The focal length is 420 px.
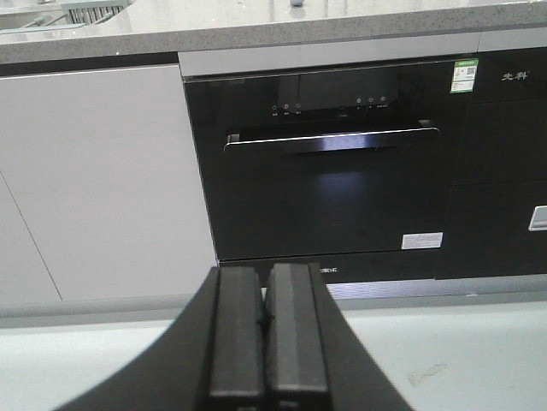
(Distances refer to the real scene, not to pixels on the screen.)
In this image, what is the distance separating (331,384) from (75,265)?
120.8 cm

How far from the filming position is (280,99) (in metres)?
0.880

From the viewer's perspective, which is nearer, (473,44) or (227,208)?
(473,44)

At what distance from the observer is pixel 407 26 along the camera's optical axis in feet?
2.619

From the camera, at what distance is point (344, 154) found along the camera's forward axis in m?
0.945

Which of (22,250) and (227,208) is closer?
(227,208)

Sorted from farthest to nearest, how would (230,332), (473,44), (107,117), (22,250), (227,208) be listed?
(22,250)
(227,208)
(107,117)
(473,44)
(230,332)

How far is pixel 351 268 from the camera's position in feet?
3.764

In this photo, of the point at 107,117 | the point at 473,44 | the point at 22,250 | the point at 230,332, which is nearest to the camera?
the point at 230,332

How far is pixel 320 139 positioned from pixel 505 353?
2.481 feet

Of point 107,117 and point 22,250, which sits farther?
point 22,250

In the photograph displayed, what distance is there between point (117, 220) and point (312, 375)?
1.052 m

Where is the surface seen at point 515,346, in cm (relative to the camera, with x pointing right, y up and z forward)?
(65.4, -40.9, 111.9)

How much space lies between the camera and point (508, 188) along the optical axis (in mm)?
1007

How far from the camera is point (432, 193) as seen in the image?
1.012m

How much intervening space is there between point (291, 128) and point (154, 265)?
0.533m

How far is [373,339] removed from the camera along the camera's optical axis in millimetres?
1173

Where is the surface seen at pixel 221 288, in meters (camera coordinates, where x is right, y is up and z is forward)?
(-0.010, -0.024, 0.101)

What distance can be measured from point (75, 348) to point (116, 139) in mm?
675

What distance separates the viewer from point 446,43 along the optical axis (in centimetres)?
82.3

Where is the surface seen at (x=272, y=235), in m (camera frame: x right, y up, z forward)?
(0.020, -0.117, 1.068)

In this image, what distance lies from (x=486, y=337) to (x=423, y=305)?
0.175 metres

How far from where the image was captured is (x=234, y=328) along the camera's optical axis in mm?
88
